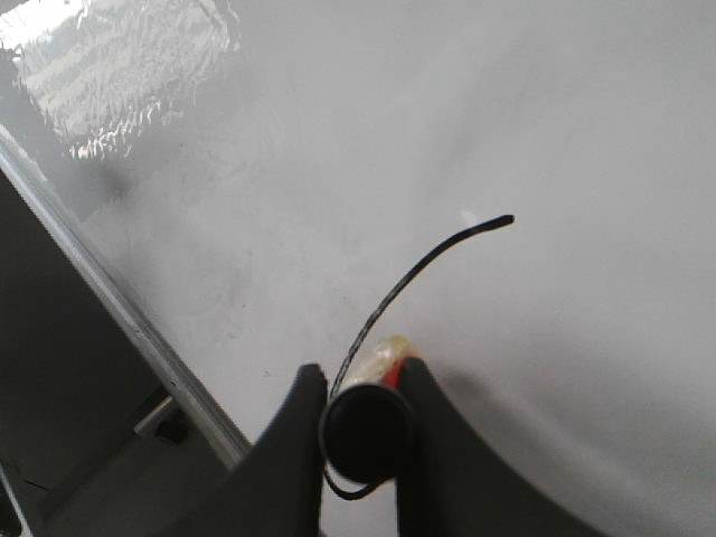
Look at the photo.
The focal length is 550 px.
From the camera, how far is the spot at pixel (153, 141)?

~32.5 centimetres

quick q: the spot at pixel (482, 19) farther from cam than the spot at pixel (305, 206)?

no

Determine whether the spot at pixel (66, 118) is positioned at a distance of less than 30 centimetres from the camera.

no

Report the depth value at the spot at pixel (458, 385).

~18.7 centimetres

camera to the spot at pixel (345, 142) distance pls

~21.9 centimetres

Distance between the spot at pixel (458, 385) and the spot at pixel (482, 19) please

~12.1 centimetres

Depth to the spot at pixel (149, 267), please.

~33.1 centimetres

